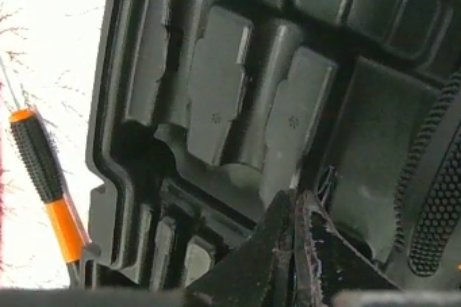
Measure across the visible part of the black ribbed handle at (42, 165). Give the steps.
True size ~ 4.4 cm
Edges: (20, 112), (56, 199)
Size in pixels = sqrt((56 - 20)**2 + (199 - 112)**2) = 94 px
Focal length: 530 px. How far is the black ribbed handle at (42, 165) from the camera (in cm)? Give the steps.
Distance = focal length * true size / size in pixels = 530 * 4.4 / 94 = 24.8 cm
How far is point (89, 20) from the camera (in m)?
0.21
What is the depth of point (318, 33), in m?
0.15
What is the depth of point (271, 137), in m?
0.15
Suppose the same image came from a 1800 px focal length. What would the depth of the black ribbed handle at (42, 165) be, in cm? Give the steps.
Distance = focal length * true size / size in pixels = 1800 * 4.4 / 94 = 84.3 cm
